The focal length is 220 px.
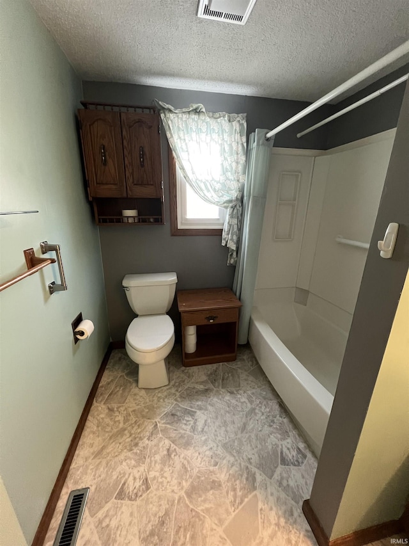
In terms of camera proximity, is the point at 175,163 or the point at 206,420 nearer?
the point at 206,420

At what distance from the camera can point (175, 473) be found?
1.25m

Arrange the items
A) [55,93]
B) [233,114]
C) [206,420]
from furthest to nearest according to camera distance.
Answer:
[233,114] → [206,420] → [55,93]

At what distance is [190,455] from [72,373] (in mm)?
871

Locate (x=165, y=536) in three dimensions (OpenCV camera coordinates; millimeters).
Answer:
(-177, 1186, 1009)

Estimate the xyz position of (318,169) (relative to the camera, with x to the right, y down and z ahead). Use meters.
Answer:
(1.07, -0.97, 2.10)

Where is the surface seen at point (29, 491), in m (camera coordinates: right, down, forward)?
(-0.72, 0.90, 0.92)

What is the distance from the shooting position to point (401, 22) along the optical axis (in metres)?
1.13

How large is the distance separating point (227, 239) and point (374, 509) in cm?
181

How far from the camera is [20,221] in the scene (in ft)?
3.11

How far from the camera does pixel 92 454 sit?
133 cm

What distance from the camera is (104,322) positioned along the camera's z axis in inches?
82.4

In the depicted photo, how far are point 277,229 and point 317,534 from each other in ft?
6.70

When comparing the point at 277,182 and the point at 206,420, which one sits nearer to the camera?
the point at 206,420

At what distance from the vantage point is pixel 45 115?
117 cm

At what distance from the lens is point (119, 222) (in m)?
1.87

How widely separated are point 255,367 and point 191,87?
7.90 ft

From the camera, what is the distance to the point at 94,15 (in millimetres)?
1106

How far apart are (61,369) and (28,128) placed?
1.21m

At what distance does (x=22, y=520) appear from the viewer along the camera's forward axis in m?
0.88

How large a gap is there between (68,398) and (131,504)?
0.63 metres

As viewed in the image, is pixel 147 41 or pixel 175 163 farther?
pixel 175 163

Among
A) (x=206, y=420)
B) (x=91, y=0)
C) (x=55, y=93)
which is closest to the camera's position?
(x=91, y=0)
